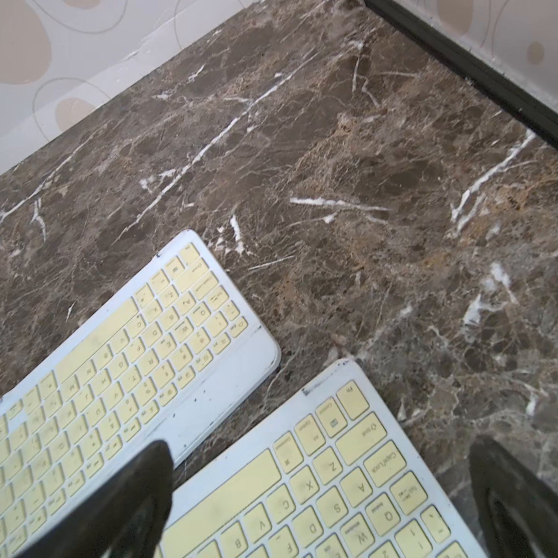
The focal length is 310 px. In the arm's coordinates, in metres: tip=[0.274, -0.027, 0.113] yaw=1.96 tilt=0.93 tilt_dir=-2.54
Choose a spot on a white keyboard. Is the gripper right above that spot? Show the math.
White keyboard: at (174, 351)
Where the gripper would land: (368, 445)
Offset right in the image ~ -0.142 m
Offset up in the image ~ 0.058 m
Image right, in the arm's axes = (cos(yaw), sin(yaw)) = (cos(1.96), sin(1.96)) = (-0.379, 0.925)
Image up, in the arm's axes = (-sin(yaw), cos(yaw)) = (-0.925, -0.379)
Move = offset right * image right + offset up * image up = -0.142 * (-0.379, 0.925) + 0.058 * (-0.925, -0.379) = (0.000, -0.153) m
New position = tip + move = (0.274, -0.027) + (0.000, -0.153) = (0.274, -0.180) m
Distance to move = sqrt(0.000**2 + (-0.153)**2) = 0.153 m
Lined up (within 0.02 m)? 0.153 >= 0.02, so no
